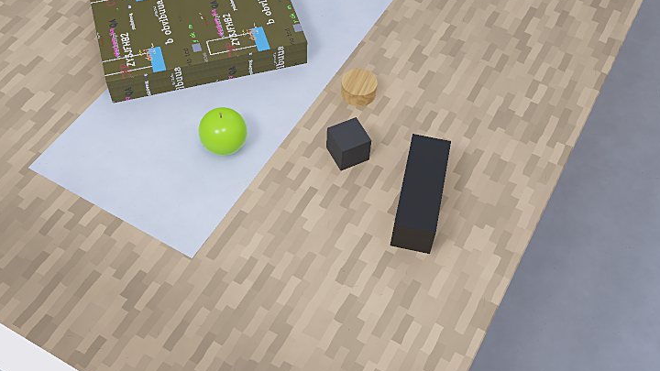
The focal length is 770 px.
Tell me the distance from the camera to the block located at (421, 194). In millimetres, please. 1023 millimeters
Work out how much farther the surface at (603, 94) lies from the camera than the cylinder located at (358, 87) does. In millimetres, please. 989 millimeters
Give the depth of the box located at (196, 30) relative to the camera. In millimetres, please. 1187 millimeters
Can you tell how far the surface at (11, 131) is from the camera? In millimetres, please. 1130 millimeters
